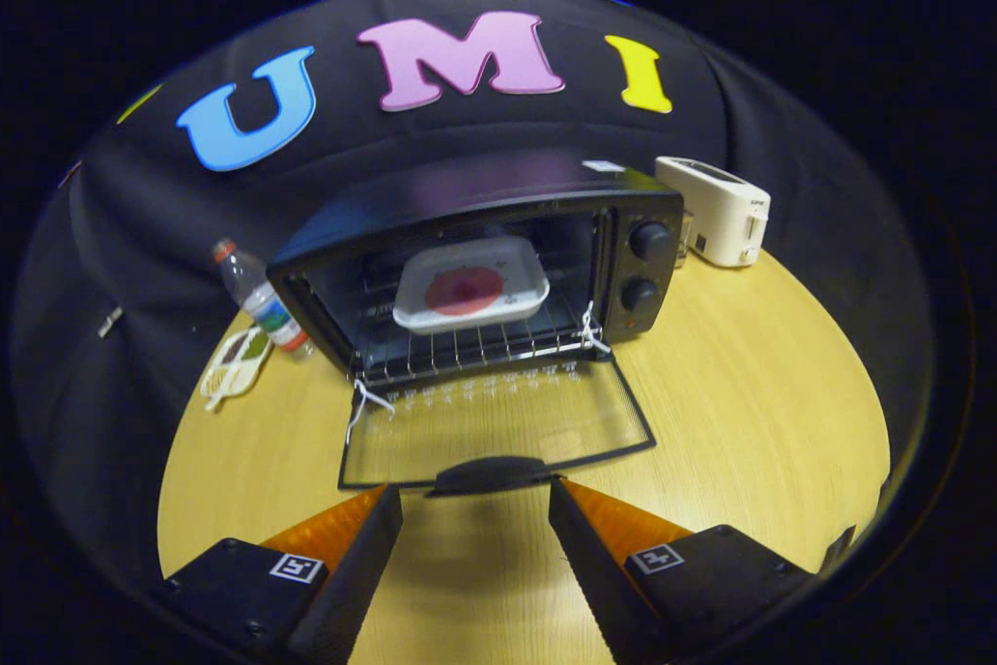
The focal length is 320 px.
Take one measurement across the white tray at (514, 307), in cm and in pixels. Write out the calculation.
Physical size ≈ 16.0 cm
Edge pixels: (395, 296), (545, 272)
Size in the image = √((545 − 395)² + (296 − 272)²) = 152 px
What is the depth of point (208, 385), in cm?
42.4
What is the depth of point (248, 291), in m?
0.304
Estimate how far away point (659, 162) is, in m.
0.379
